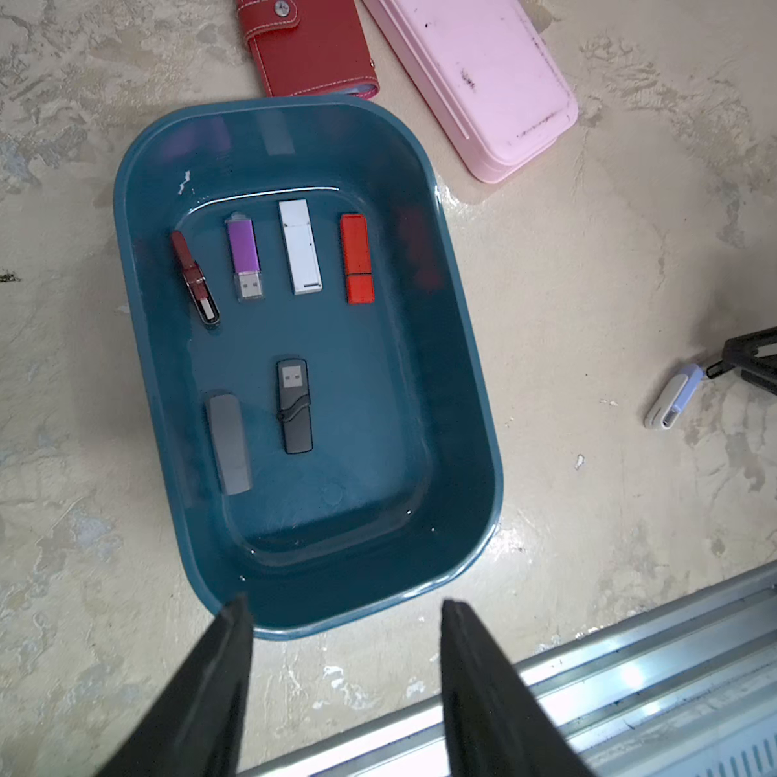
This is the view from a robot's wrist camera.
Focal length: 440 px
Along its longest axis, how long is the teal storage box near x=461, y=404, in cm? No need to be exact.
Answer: About 24cm, I think.
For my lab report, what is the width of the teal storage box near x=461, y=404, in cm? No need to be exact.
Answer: Just about 16cm.
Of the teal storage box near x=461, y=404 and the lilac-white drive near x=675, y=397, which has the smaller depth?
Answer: It's the teal storage box.
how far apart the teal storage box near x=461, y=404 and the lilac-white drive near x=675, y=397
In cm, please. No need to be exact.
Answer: Best guess: 20cm.
